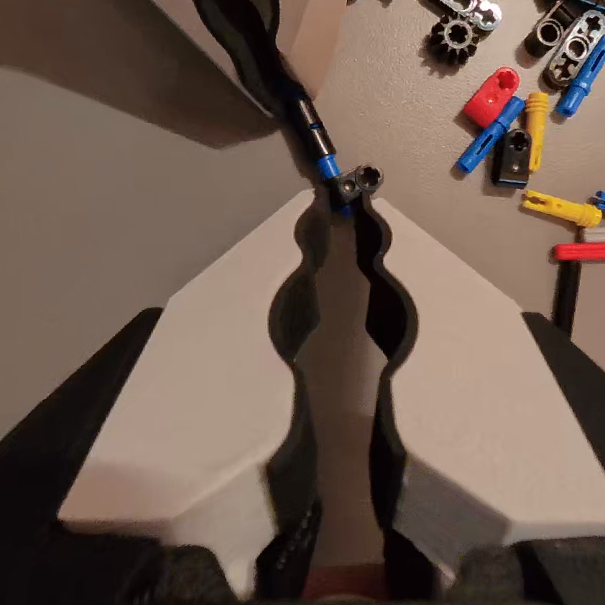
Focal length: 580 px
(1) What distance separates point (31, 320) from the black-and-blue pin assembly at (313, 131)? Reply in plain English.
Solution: The actual distance between point (31, 320) and the black-and-blue pin assembly at (313, 131) is close to 3.4 inches.
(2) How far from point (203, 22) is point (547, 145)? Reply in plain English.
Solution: The distance from point (547, 145) to point (203, 22) is 3.8 inches.
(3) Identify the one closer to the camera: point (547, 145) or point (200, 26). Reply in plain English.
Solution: Checking point (547, 145) against point (200, 26), the one with less depth is point (200, 26).
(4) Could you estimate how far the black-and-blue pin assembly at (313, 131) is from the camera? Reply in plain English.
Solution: The distance from the camera to the black-and-blue pin assembly at (313, 131) comes out to 5.7 inches.
